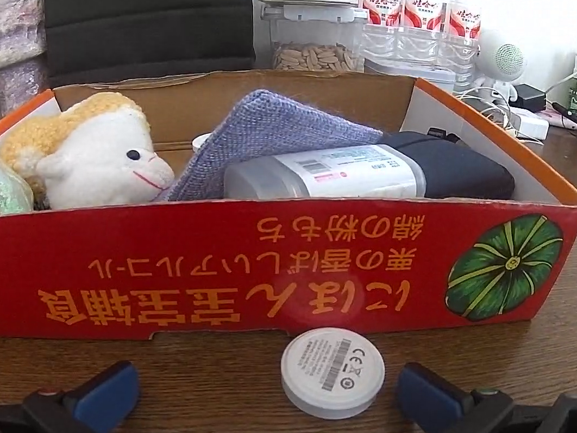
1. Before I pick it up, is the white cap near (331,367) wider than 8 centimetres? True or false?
False.
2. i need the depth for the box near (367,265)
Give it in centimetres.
14.8
